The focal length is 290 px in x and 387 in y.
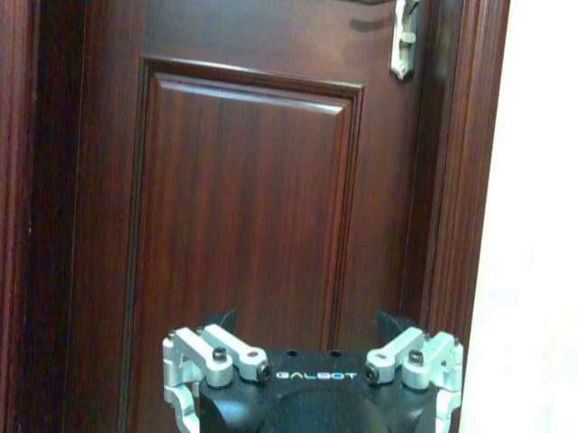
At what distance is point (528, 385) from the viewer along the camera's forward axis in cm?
48.3

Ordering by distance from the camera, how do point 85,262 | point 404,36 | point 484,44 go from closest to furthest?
point 484,44, point 404,36, point 85,262

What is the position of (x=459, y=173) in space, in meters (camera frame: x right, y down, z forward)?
(0.265, -0.055, 0.464)

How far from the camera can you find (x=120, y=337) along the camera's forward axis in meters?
0.607

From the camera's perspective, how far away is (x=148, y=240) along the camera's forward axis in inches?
23.57

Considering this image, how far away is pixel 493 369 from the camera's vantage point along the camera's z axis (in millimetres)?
485

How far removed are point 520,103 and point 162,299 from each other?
0.712 m

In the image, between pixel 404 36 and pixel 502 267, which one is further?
pixel 404 36

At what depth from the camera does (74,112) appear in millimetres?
570

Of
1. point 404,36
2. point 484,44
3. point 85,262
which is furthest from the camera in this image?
point 85,262

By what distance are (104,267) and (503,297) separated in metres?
0.755

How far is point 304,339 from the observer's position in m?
0.596

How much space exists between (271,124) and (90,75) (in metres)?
0.376

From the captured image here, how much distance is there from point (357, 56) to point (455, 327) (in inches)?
16.13

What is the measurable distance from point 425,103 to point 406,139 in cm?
5.9

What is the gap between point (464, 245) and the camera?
46.1 centimetres

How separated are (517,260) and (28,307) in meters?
0.850

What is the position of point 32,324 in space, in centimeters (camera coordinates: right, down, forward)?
(-47.6, 14.4, 52.5)

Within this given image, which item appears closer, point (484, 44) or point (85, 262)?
point (484, 44)

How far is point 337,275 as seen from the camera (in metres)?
0.590

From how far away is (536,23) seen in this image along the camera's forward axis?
47.3 centimetres

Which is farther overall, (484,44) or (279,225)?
(279,225)

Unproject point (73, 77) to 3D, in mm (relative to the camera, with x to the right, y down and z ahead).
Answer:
(-430, -207, 561)
